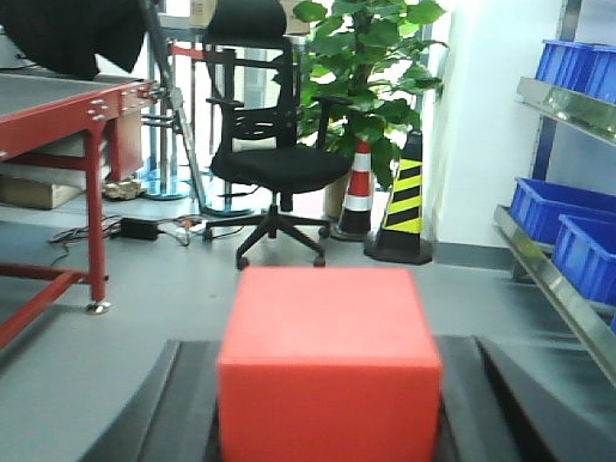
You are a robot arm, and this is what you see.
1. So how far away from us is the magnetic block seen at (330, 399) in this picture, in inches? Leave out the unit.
3.2
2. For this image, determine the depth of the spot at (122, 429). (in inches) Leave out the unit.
3.3
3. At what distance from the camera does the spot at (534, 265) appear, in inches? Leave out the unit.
79.9
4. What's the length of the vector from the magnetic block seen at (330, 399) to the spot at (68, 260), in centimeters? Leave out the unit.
273.0
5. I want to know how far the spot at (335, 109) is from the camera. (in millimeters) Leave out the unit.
3026
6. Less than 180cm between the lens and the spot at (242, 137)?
No.
